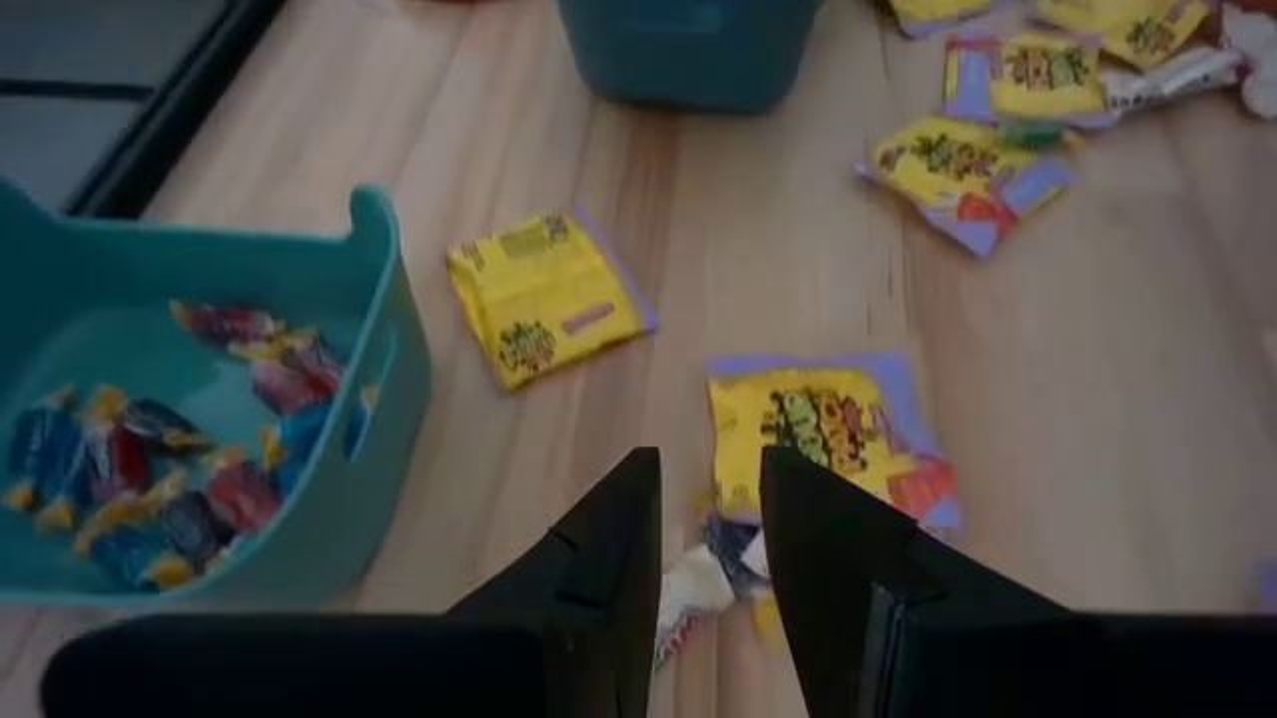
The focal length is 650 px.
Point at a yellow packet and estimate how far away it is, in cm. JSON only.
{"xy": [551, 302], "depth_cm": 28.0}
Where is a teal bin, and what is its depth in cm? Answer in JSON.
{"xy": [689, 52], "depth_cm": 31.2}
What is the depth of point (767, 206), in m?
0.316
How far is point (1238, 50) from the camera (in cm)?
33.6
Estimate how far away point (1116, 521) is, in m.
0.229
